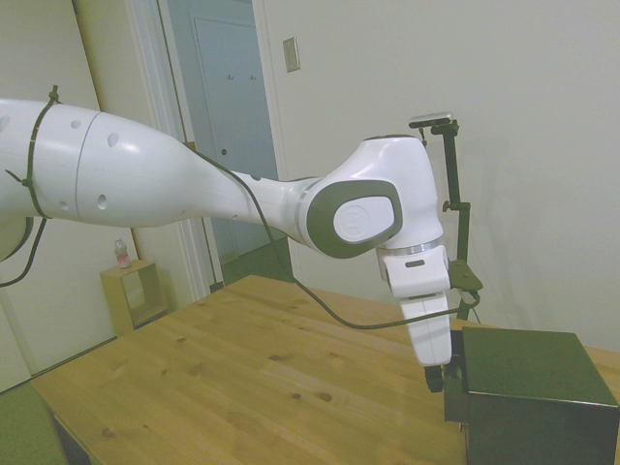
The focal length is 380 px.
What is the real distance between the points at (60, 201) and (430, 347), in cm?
38.6
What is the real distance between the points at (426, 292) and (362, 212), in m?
0.109
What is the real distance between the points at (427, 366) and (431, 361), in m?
0.103
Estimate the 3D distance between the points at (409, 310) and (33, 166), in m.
0.378
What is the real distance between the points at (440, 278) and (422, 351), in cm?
8.1
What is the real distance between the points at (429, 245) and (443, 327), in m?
0.095
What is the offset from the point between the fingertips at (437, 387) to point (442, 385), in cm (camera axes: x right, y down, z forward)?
0.3, -0.7, -1.1
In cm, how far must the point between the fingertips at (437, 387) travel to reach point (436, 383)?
1.6
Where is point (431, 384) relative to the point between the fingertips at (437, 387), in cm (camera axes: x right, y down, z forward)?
-1.1, -0.8, -1.0
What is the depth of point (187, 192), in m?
0.398
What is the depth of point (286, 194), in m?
0.510
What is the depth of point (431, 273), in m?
0.414
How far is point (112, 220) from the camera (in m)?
0.359
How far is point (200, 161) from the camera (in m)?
0.430
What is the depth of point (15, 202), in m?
0.331
